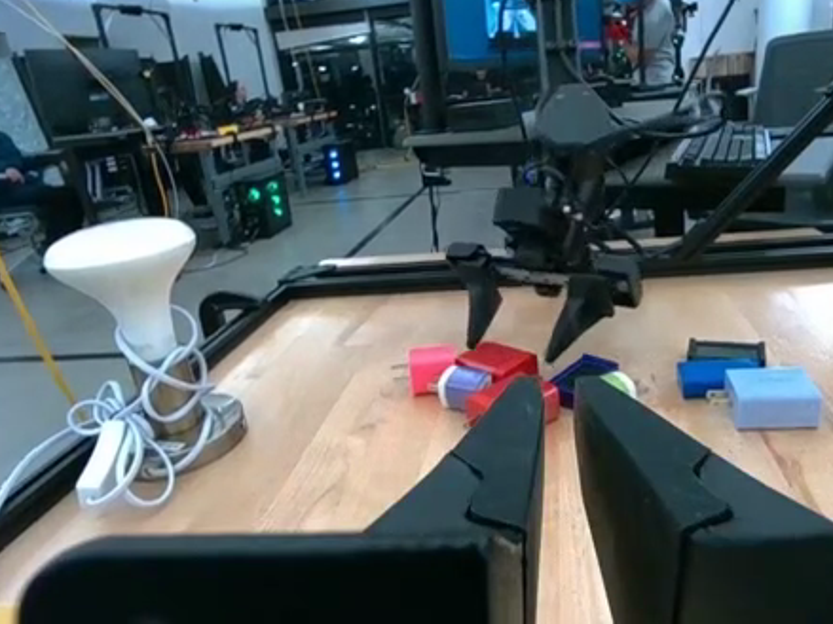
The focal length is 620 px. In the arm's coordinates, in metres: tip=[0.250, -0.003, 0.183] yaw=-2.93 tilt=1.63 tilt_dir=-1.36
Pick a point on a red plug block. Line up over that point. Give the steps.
Red plug block: pixel (498, 359)
Where the gripper would land: below the picture
Gap right in the picture ~ -0.024 m
Gap up in the picture ~ 0.346 m
Picture right, in the arm's axes = (cos(yaw), sin(yaw)) = (cos(-2.93), sin(-2.93)) = (-0.978, -0.210)
Picture up, in the arm's axes = (-sin(yaw), cos(yaw)) = (0.210, -0.978)
Move = gap right * picture right + gap up * picture up = -0.024 * (-0.978, -0.210) + 0.346 * (0.210, -0.978) = (0.096, -0.333) m
New position = tip + move = (0.250, -0.003) + (0.096, -0.333) = (0.346, -0.336) m
Length of the move = sqrt(0.096**2 + (-0.333)**2) = 0.347 m
Lined up already (within 0.02 m)? 0.347 >= 0.02, so no
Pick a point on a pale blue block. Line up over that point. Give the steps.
Pale blue block: pixel (771, 393)
Where the gripper would land: below the picture
Gap right in the picture ~ 0.163 m
Gap up in the picture ~ 0.283 m
Picture right, in the arm's axes = (cos(yaw), sin(yaw)) = (cos(-2.93), sin(-2.93)) = (-0.978, -0.210)
Picture up, in the arm's axes = (-sin(yaw), cos(yaw)) = (0.210, -0.978)
Move = gap right * picture right + gap up * picture up = 0.163 * (-0.978, -0.210) + 0.283 * (0.210, -0.978) = (-0.100, -0.311) m
New position = tip + move = (0.250, -0.003) + (-0.100, -0.311) = (0.150, -0.314) m
Length of the move = sqrt((-0.100)**2 + (-0.311)**2) = 0.327 m
Lined up already (within 0.02 m)? 0.327 >= 0.02, so no
